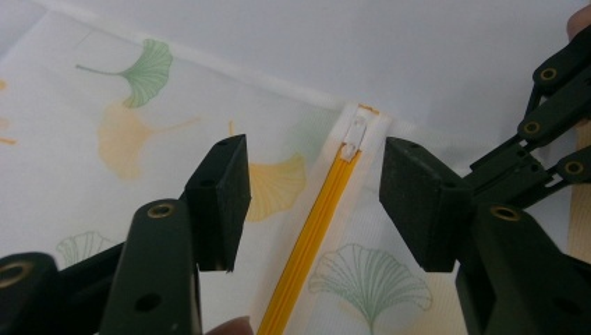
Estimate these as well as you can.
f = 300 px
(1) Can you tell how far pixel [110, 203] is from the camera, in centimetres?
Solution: 16.0 centimetres
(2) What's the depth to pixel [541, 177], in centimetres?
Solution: 12.2 centimetres
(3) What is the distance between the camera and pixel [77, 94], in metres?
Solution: 0.190 metres
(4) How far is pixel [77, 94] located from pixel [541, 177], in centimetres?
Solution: 25.3 centimetres
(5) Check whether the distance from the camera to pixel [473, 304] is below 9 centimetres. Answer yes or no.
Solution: Yes
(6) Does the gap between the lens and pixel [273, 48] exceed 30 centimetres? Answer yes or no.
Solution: No
